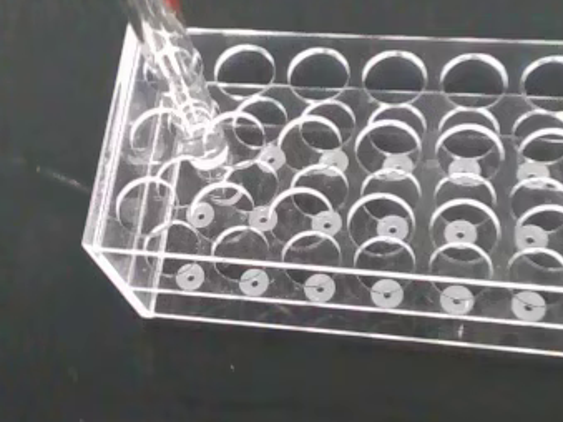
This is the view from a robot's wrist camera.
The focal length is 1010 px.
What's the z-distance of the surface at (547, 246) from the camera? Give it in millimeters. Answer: 359 mm
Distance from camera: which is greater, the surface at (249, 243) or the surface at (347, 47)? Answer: The surface at (249, 243)
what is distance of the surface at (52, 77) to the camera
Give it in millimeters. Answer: 423 mm
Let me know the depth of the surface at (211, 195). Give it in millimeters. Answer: 382 mm
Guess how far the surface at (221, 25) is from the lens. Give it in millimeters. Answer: 423 mm
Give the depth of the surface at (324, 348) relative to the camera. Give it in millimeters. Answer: 362 mm
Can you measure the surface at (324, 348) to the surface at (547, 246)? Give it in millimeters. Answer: 85 mm
